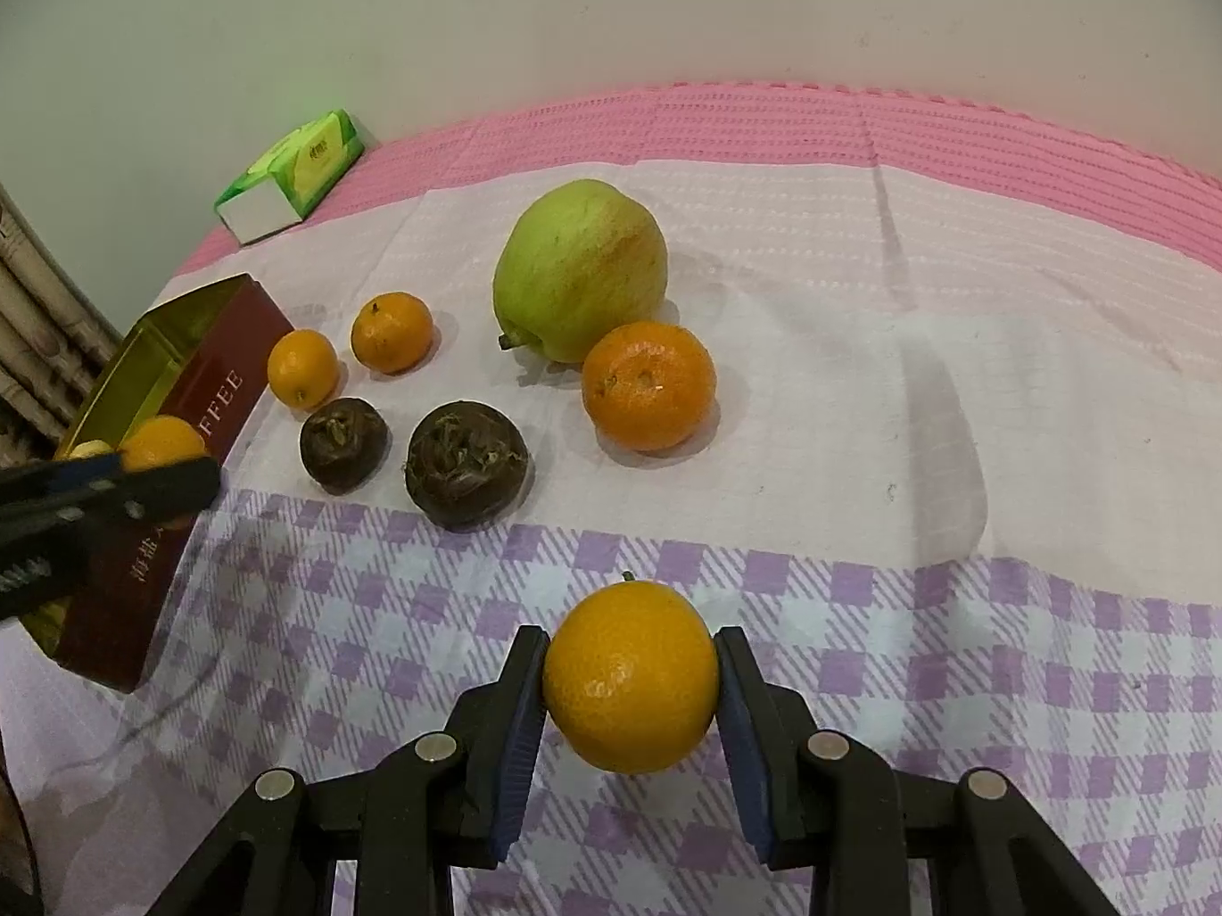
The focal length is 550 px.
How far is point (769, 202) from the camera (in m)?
0.24
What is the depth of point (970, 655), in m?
0.12
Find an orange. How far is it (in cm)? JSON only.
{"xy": [629, 671], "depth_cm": 9.6}
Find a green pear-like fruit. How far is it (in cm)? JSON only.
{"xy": [584, 256], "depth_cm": 16.2}
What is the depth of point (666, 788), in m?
0.13
